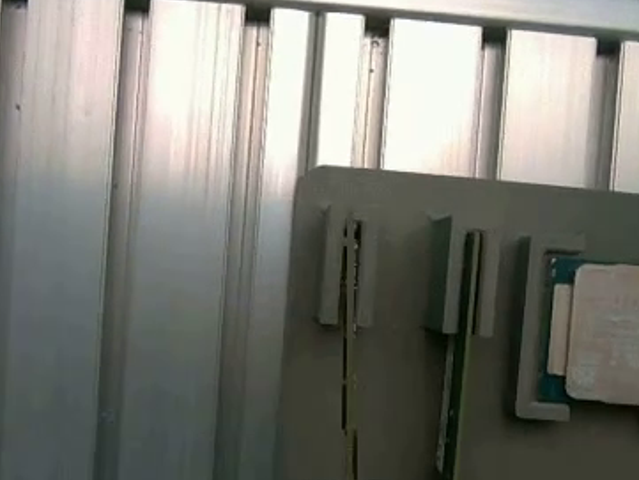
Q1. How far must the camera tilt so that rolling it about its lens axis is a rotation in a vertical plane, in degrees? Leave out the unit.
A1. 85

